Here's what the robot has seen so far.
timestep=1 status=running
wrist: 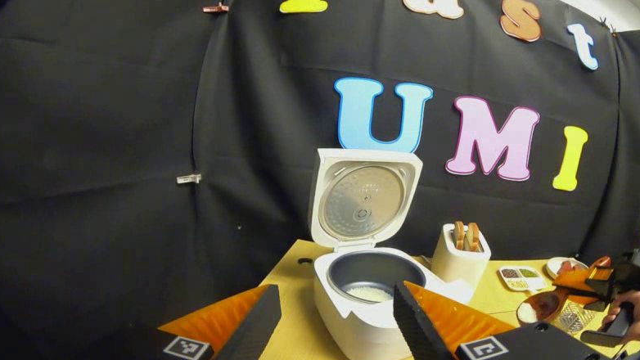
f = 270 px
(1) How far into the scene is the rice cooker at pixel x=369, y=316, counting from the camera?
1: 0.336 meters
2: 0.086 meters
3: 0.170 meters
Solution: 1: 0.336 meters
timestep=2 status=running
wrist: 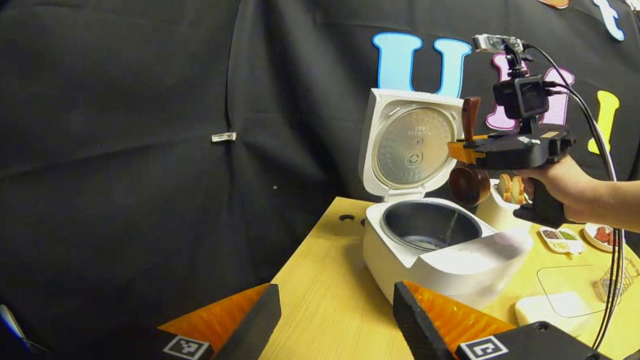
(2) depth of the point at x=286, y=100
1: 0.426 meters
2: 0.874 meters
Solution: 2: 0.874 meters
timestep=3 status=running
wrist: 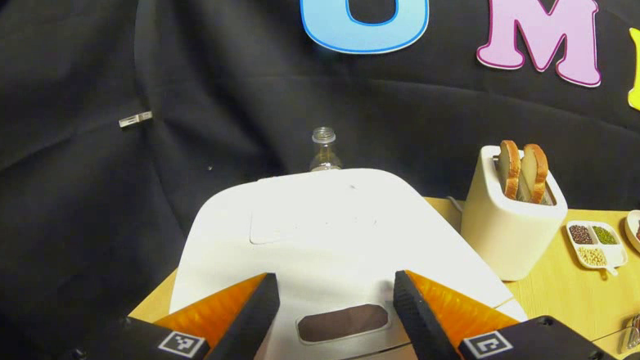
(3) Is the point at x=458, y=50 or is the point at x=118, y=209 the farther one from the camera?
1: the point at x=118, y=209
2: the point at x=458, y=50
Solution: 1: the point at x=118, y=209
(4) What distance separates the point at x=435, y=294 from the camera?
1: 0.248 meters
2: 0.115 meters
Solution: 2: 0.115 meters
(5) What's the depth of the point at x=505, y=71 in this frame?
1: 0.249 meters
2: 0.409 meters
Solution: 2: 0.409 meters
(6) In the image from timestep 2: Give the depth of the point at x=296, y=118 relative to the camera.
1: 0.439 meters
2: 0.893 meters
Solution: 2: 0.893 meters
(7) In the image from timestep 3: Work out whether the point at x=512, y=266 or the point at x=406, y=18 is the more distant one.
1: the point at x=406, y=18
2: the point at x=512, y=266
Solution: 1: the point at x=406, y=18
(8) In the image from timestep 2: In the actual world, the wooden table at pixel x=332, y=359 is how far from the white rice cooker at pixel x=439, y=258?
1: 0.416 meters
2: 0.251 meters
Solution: 2: 0.251 meters
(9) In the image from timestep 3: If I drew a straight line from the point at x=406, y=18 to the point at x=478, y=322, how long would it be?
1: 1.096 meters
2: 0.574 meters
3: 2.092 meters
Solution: 2: 0.574 meters
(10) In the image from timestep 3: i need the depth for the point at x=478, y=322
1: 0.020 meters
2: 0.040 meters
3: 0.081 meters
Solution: 3: 0.081 meters
